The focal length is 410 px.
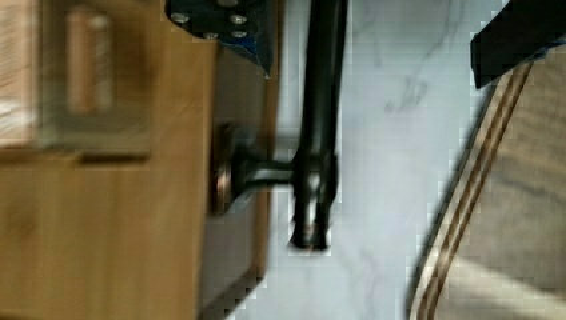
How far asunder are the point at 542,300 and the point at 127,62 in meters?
0.281

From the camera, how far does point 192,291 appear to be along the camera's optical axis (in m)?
0.193

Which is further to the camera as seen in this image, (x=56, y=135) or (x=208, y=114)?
(x=208, y=114)

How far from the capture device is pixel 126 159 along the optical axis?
0.186 m

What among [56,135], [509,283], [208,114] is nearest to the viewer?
[56,135]

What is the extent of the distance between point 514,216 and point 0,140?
0.284 metres

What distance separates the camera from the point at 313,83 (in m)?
0.231

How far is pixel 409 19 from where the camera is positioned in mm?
295

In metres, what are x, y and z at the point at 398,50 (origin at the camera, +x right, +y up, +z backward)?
(0.079, 0.076, -0.297)

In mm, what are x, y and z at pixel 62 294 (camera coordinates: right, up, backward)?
(-114, -69, -207)

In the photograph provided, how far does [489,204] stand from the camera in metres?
0.271

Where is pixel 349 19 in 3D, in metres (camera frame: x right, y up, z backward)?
(0.044, 0.101, -0.305)

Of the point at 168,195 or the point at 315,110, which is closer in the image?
the point at 168,195

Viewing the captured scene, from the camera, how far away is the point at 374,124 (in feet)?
0.990

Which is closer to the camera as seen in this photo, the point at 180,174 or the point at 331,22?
the point at 180,174

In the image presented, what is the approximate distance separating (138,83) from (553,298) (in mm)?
277

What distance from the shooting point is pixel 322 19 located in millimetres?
227

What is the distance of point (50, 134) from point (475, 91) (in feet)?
0.839

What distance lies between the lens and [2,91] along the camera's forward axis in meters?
0.163

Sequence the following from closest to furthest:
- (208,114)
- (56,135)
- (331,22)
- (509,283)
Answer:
(56,135)
(208,114)
(331,22)
(509,283)

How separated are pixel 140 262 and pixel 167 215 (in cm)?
2.6

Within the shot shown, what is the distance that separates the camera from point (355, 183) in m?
0.305

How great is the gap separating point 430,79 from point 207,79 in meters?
0.170
